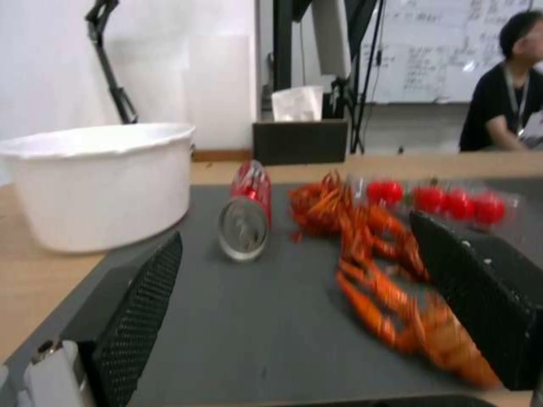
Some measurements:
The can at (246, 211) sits 279 millimeters from the camera.
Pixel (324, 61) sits 1489 millimeters from the camera.
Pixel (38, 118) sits 736 millimeters from the camera.
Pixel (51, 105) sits 729 millimeters from the camera.
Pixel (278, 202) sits 446 millimeters from the camera.
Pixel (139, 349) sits 84 millimeters from the camera.
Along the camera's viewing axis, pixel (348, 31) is 1226 millimeters out.
